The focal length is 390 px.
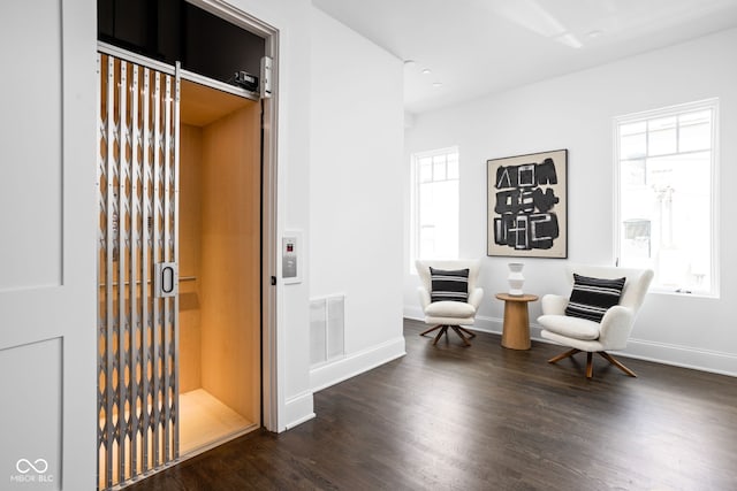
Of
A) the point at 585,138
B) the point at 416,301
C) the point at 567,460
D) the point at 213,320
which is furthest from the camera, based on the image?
the point at 416,301

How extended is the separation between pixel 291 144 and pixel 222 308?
1249 mm

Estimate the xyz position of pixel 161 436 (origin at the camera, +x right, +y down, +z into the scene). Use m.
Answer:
(-1.15, 1.06, 2.19)

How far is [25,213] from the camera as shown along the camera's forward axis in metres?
1.49

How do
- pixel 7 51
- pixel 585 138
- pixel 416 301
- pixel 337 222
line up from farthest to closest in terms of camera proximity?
pixel 416 301
pixel 585 138
pixel 337 222
pixel 7 51

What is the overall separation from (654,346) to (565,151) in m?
2.23

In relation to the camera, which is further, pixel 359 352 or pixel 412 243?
pixel 412 243

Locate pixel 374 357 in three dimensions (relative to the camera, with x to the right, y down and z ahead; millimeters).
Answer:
(60, 1055, 3715)

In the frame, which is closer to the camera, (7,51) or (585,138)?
(7,51)

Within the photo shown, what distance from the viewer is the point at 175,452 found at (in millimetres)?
2115

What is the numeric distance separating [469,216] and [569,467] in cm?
357

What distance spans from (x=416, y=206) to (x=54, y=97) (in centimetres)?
485

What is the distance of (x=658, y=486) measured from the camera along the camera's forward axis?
1911mm

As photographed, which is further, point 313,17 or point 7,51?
point 313,17

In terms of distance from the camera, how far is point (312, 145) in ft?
10.4

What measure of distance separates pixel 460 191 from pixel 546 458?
3.75 metres

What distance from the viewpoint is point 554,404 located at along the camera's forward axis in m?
2.87

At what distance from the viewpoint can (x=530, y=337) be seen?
470 centimetres

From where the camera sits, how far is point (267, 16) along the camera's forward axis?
2.34m

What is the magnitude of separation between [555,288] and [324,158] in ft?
10.2

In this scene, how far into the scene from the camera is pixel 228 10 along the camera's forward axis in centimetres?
217

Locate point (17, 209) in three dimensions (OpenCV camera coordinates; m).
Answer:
(-1.31, -0.13, 1.47)

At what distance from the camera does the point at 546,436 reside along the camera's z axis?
7.86 ft
